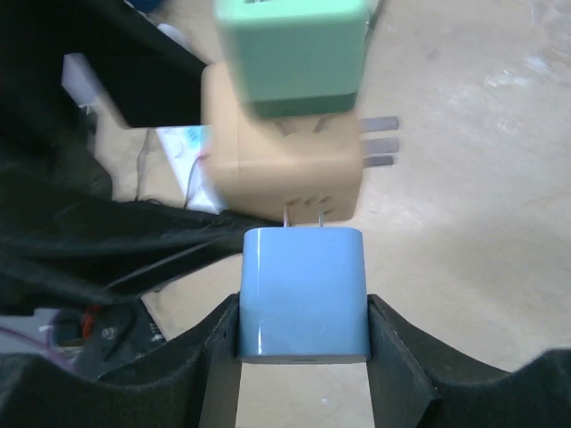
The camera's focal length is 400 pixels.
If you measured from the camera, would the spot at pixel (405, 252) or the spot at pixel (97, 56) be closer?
spot at pixel (97, 56)
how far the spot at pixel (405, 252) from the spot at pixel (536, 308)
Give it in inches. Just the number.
3.7
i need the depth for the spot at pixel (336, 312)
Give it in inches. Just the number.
4.8
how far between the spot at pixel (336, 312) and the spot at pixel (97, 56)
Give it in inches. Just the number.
5.0
